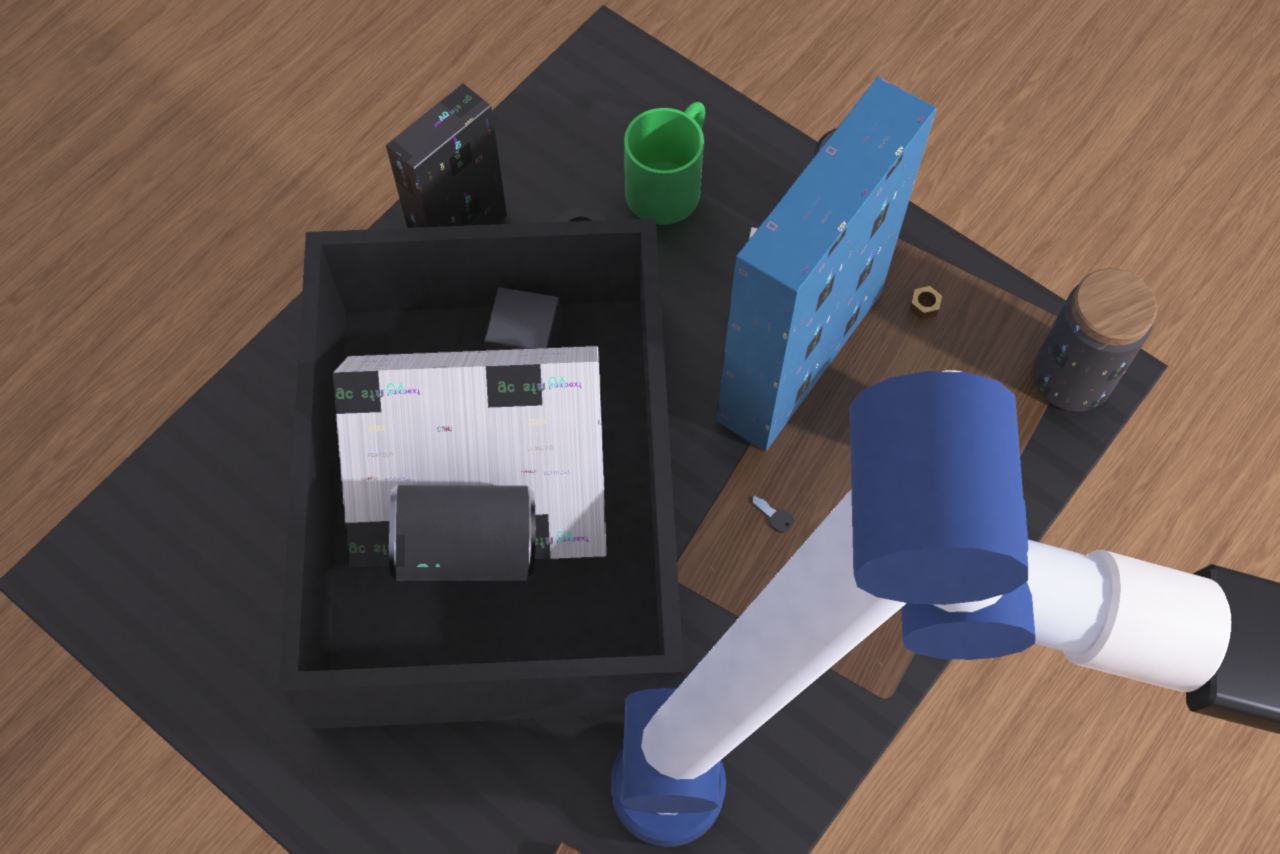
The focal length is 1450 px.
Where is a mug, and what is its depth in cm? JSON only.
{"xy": [664, 150], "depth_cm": 139.7}
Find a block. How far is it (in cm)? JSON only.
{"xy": [523, 321], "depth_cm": 127.5}
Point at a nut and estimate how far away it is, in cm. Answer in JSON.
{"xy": [928, 295], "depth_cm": 134.6}
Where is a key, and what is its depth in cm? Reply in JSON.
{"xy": [775, 515], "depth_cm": 125.6}
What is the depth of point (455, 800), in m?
1.156
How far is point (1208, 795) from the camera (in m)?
1.990
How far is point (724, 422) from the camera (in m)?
1.289
